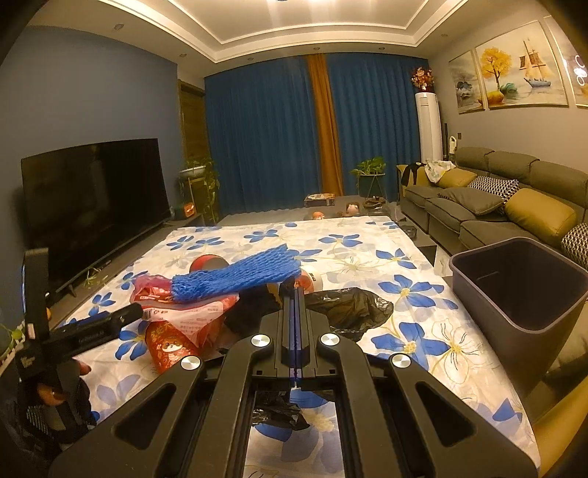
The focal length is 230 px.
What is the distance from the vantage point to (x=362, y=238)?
1.836 ft

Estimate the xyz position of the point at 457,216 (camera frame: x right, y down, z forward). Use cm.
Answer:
(122.0, -18.5, 135.9)

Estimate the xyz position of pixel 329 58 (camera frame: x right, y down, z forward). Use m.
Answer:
(0.561, -2.778, 2.610)

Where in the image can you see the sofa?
(490, 231)

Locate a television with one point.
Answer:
(92, 199)

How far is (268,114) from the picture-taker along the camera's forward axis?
120.79 inches

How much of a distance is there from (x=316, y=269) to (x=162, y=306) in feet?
0.963

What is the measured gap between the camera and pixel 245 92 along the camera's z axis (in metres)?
2.956

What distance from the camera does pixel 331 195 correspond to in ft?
6.622

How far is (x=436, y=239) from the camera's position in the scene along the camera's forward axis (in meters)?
1.763

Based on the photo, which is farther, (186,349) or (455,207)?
(455,207)

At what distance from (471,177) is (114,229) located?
329.7 centimetres

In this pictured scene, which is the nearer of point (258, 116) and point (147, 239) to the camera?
point (147, 239)

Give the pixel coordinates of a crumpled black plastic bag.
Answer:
(352,306)

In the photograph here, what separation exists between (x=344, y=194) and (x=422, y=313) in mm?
3251

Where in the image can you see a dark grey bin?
(514, 293)

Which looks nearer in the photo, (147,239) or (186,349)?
(186,349)

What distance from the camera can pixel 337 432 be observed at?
148 mm

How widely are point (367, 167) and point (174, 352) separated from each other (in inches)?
60.47

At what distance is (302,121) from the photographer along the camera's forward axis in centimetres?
305.6

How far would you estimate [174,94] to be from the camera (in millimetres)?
2199

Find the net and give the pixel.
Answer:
(235, 279)
